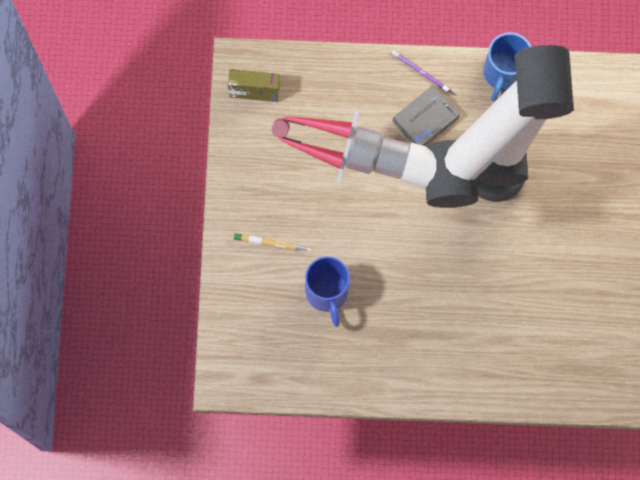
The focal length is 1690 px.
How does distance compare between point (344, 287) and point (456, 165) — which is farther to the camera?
point (344, 287)

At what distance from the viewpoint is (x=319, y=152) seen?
2.553 metres

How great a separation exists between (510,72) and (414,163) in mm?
449

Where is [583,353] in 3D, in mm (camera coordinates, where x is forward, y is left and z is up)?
(2788, -434, -187)

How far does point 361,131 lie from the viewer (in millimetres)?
2534

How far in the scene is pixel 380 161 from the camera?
2.529 metres

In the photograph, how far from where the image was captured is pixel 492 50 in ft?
9.412

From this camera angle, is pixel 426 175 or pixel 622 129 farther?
pixel 622 129

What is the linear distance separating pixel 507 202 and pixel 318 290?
1.156ft

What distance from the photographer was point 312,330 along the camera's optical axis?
2.795m

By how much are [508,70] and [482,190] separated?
0.229 m

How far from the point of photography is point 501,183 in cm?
276.1

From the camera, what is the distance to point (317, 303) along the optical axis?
275.0 cm

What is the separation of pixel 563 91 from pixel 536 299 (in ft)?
1.784

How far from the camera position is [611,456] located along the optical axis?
11.171ft

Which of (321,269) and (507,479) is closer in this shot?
(321,269)

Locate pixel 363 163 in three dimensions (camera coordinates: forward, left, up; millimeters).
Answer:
(2529, -65, 114)
